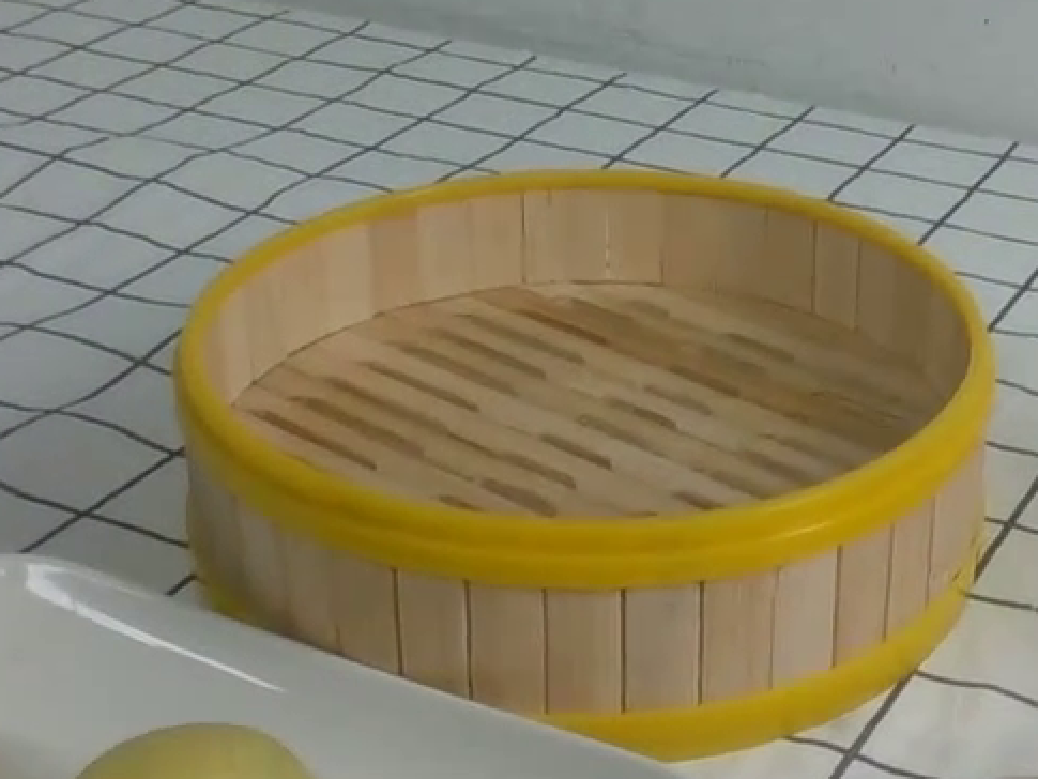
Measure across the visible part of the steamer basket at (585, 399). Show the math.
True size ≈ 20.6 cm
Edge pixels: (184, 423), (981, 492)
Size in pixels = √((981 - 184)² + (492 - 423)²) = 800 px
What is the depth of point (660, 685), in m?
0.463
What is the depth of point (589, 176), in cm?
63.5
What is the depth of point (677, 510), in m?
0.527
